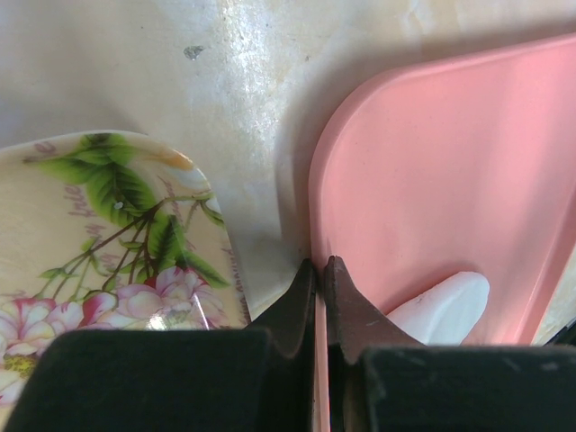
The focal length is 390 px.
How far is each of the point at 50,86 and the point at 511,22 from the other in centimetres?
15.9

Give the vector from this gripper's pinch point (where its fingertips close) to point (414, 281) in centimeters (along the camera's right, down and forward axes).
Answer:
(5.0, 1.4, 4.4)

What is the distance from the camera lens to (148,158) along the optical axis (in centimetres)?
9.2

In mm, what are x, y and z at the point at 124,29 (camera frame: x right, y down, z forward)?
(-35, -41, 88)

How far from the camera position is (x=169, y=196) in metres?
0.106

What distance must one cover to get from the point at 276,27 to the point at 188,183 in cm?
4.7

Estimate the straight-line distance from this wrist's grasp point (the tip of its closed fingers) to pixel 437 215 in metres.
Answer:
0.067

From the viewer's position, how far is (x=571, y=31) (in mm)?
169

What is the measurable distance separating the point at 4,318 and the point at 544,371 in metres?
0.115

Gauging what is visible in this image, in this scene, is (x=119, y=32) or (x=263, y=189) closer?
(x=119, y=32)

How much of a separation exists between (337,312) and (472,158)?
0.392 feet

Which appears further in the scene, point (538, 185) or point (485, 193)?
point (538, 185)

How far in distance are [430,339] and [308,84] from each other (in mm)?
146

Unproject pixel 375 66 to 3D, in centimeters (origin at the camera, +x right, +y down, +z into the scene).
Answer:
(2.9, -4.9, 12.4)

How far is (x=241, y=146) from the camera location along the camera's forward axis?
4.53 inches

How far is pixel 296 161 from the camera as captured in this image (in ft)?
0.417

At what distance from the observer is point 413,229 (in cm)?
17.2

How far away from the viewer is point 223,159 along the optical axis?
11.4 centimetres

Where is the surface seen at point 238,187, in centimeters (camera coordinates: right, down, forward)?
(-1.5, -0.9, 12.1)

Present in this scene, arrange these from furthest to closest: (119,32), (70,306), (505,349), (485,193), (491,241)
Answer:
(491,241) → (485,193) → (70,306) → (119,32) → (505,349)

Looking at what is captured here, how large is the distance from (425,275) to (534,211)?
0.331 feet

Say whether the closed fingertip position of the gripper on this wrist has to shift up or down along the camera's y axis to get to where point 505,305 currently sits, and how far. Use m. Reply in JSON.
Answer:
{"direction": "down", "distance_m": 0.050}

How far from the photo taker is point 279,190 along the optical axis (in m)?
0.129

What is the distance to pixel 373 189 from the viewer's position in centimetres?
14.7

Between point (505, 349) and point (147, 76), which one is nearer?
point (505, 349)

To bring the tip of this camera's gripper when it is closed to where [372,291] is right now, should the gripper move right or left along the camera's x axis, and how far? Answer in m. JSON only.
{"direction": "right", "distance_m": 0.025}

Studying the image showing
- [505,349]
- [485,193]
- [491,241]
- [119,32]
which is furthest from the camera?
[491,241]
